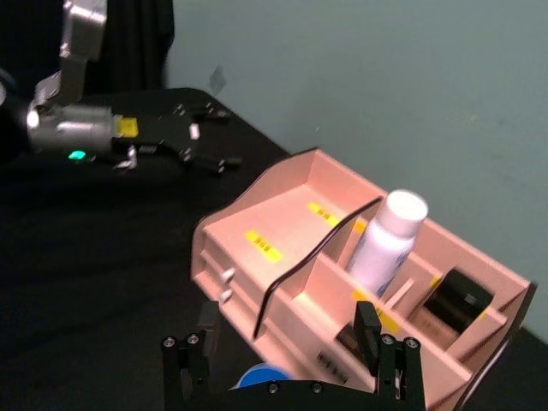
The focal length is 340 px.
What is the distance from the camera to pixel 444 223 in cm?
50.9

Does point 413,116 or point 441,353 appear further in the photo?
point 413,116

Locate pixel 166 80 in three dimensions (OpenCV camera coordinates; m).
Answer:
(-0.324, -0.387, 1.034)

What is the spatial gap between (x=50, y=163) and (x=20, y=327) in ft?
0.968

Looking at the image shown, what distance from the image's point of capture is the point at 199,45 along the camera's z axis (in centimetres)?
85.2

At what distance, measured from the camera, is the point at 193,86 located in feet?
3.040

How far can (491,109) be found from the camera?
420 millimetres

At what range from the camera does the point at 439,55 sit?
17.57 inches

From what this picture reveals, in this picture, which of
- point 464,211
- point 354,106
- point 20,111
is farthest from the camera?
point 354,106

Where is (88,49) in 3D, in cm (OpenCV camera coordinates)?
(-14.7, -12.6, 26.8)

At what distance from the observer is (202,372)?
12.3 cm

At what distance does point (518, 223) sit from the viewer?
43.6 centimetres

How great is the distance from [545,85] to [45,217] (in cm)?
62.4

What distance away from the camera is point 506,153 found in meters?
0.423

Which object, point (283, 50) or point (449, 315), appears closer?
point (449, 315)

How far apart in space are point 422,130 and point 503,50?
133mm

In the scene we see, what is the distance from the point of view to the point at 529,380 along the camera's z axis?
384 mm

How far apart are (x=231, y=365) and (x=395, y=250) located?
0.194 m

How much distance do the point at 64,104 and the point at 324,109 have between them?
42.6cm

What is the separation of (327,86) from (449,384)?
486 mm

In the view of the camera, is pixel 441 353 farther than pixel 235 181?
No

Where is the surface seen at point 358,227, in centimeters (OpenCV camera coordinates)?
(9.2, 2.3, 36.1)

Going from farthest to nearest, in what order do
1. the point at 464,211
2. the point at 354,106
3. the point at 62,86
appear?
1. the point at 354,106
2. the point at 464,211
3. the point at 62,86
